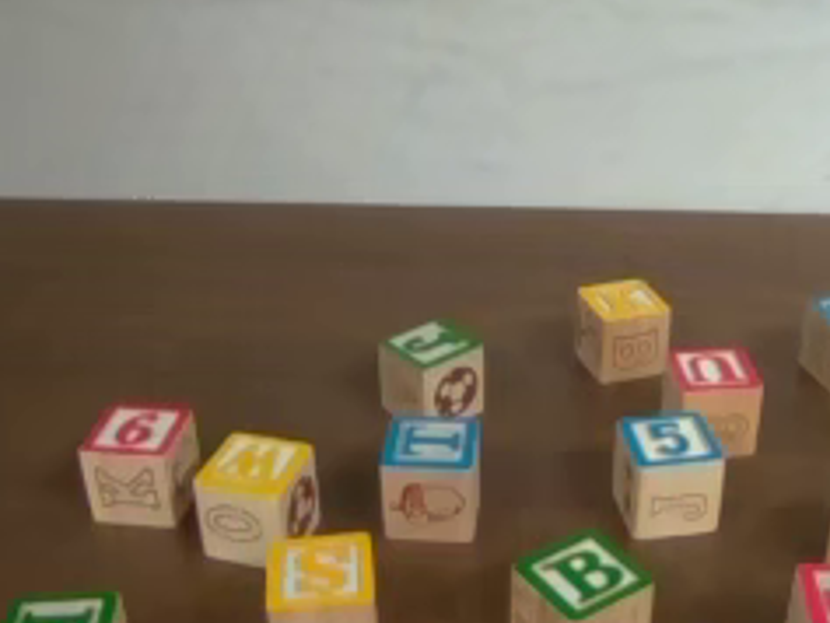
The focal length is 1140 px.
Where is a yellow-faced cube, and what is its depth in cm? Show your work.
Location: (257, 505)
Edge pixels: (197, 507), (318, 490)
Apparent size = √((318 - 197)² + (507 - 490)²) = 122 px
True size ≈ 3.9 cm
Depth = focal length × true size / apparent size = 1140 × 3.9 / 122 = 36.4 cm
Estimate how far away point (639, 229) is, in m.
0.605
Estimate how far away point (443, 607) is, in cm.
35.4
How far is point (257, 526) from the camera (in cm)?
36.1
